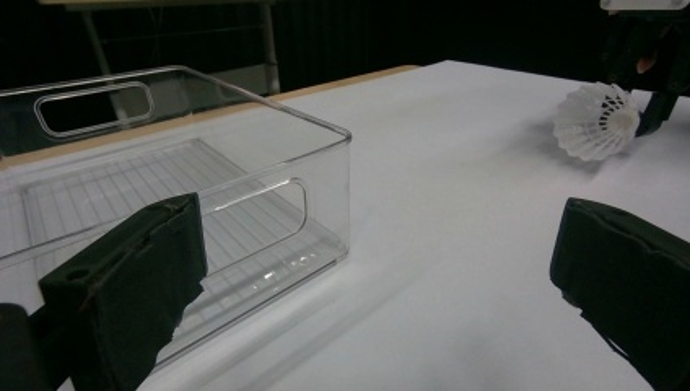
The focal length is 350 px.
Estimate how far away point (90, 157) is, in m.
0.344
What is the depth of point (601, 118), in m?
0.310
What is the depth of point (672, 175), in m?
0.303
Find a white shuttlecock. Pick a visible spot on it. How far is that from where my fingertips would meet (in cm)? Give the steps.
Where the fingertips would meet: at (375, 219), depth: about 11.4 cm
White shuttlecock: at (598, 118), depth: about 31.0 cm
Ahead = object depth - fingertip depth = 31.0 - 11.4 = 19.6 cm
Right of the fingertips: about 21.4 cm
Down from the fingertips: about -7.6 cm
Total distance = sqrt(ahead^2 + right^2 + down^2) = sqrt(19.6^2 + 21.4^2 + (-7.6)^2) = 30.0 cm
